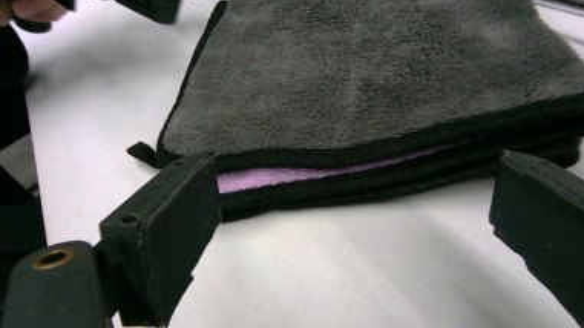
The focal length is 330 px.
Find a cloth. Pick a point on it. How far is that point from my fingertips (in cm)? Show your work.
Where the fingertips would meet: pixel (350, 163), depth ~ 11.2 cm
Cloth: pixel (362, 94), depth ~ 16.5 cm
Forward = object depth - fingertip depth = 16.5 - 11.2 = 5.3 cm
Right of the fingertips ~ 1.0 cm
Down from the fingertips ~ -3.1 cm
Distance = sqrt(forward**2 + right**2 + down**2) = sqrt(5.3**2 + 1.0**2 + (-3.1)**2) = 6.2 cm
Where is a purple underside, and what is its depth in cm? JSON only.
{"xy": [242, 180], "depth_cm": 15.8}
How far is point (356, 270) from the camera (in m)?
0.135
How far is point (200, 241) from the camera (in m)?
0.083
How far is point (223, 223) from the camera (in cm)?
16.4
